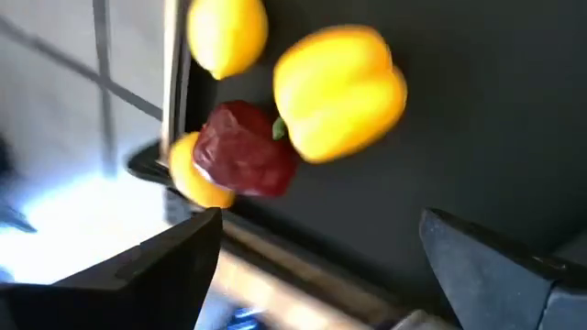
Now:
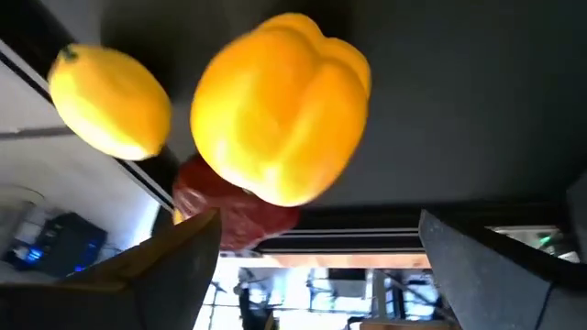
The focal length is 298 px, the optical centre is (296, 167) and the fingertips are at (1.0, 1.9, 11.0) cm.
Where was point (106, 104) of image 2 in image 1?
[234, 20]
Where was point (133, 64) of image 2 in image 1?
[261, 10]
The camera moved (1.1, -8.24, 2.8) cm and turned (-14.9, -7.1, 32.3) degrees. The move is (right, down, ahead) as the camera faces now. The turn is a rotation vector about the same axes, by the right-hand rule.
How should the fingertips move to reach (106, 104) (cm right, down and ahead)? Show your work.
Match in image 1: (234, 20)
Lens distortion: small
Corrected for the turn = (234, 20) rotated by (14.9, 7.1, -32.3) degrees = (164, -23)
Parallax in y = -23 - 104 = -127 px
Pixels from centre = -23 - 167 = -190 px
Depth = (focal length * move down - pixels from centre * move ahead) / parallax = (298 * (-8.24) - (-190) * 2.8) / (-127) = (-2455.52 - (-532)) / (-127) = -1923.52 / (-127) = 15.1 cm
Right of the camera = (x - centre x) * depth / focal length = (106 - 296) * 15.1 / 298 = -9.6 cm
Down from the camera = (y - centre y) * depth / focal length = (104 - 167) * 15.1 / 298 = -3.2 cm
Offset = (right, down, depth) - fingertips = (-9.6, -3.2, 15.1) - (1.0, 1.9, 11.0) = (-10.6, -5.1, 4.1) cm
Between the fingers? no
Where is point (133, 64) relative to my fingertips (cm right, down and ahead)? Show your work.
Match in image 1: (261, 10)
Lens distortion: small
Corrected for the turn = (261, 10) rotated by (14.9, 7.1, -32.3) degrees = (180, -54)
Parallax in y = -54 - 64 = -118 px
Pixels from centre = -54 - 167 = -221 px
Depth = (focal length * move down - pixels from centre * move ahead) / parallax = (298 * (-8.24) - (-221) * 2.8) / (-118) = (-2455.52 - (-618.8)) / (-118) = -1836.72 / (-118) = 15.6 cm
Right of the camera = (x - centre x) * depth / focal length = (133 - 296) * 15.6 / 298 = -8.5 cm
Down from the camera = (y - centre y) * depth / focal length = (64 - 167) * 15.6 / 298 = -5.4 cm
Offset = (right, down, depth) - fingertips = (-8.5, -5.4, 15.6) - (1.0, 1.9, 11.0) = (-9.5, -7.3, 4.6) cm
Between the fingers? no
